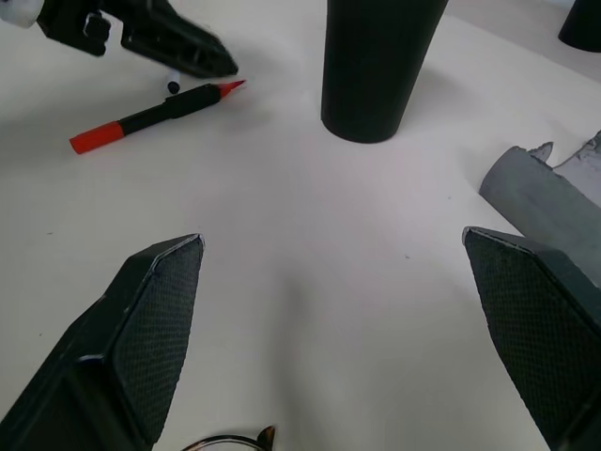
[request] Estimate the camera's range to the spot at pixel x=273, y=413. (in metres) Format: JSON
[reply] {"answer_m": 0.146}
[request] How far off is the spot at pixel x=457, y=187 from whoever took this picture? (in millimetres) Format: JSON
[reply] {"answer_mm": 240}
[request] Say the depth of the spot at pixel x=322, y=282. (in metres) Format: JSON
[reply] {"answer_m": 0.185}
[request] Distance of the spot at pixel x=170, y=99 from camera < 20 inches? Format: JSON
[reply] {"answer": true}
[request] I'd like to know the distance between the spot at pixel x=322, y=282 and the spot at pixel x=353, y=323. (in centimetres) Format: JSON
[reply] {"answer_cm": 2.6}
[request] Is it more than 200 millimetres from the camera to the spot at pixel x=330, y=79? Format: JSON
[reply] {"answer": true}
